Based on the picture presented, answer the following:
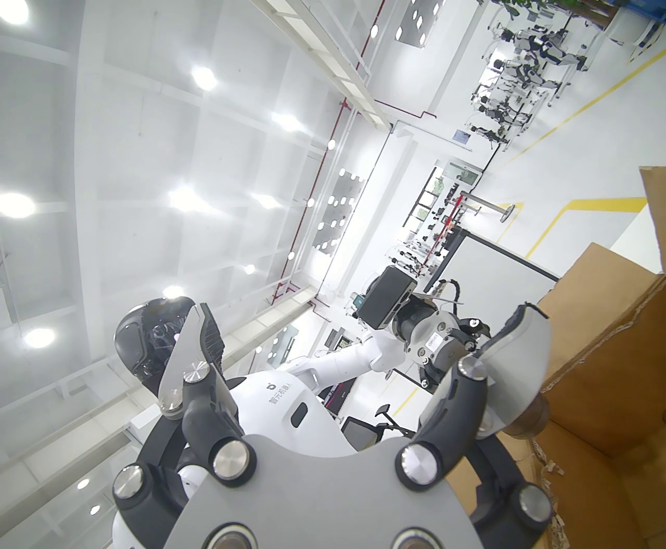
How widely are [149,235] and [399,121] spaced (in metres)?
4.791

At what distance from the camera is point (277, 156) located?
402.3 centimetres

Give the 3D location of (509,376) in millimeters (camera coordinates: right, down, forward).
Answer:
(53, 38, 81)

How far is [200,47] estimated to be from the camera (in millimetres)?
2493

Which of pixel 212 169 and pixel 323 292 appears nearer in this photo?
pixel 212 169

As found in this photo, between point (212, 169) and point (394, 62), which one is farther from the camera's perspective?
point (394, 62)

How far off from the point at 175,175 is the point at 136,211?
0.588m

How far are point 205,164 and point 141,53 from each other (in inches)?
47.72

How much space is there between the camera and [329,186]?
5533 mm

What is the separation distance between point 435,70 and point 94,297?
20.342 feet

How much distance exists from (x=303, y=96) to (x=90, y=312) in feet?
13.362

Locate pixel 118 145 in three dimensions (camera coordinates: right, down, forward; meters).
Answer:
(-2.176, -1.080, 2.289)

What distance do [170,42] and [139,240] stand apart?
2.061 metres

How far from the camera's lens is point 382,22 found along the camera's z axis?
438.9 cm

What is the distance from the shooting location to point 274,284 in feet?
17.146

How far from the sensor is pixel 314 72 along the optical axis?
3.919m

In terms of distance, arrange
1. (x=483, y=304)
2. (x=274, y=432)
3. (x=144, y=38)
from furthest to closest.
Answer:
(x=144, y=38), (x=483, y=304), (x=274, y=432)

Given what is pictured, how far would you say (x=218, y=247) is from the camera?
3835mm

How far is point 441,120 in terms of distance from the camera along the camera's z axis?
15.905ft

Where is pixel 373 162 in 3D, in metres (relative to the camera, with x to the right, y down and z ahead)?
(0.672, -2.091, 5.589)

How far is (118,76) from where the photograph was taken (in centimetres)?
205.9

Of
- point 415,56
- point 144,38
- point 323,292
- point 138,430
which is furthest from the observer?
point 323,292

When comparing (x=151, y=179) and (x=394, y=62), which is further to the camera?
(x=394, y=62)
